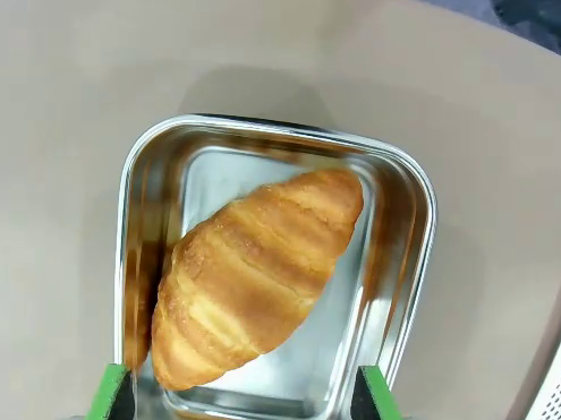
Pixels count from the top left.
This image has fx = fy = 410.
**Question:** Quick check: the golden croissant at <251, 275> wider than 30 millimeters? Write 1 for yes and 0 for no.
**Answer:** 1

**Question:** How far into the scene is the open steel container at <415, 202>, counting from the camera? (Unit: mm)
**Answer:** 160 millimeters

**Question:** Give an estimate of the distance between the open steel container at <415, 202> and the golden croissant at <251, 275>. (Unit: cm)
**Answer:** 7.6 centimeters

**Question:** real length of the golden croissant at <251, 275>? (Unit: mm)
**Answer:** 112 millimeters

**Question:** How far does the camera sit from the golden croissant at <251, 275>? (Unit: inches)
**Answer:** 6.9 inches

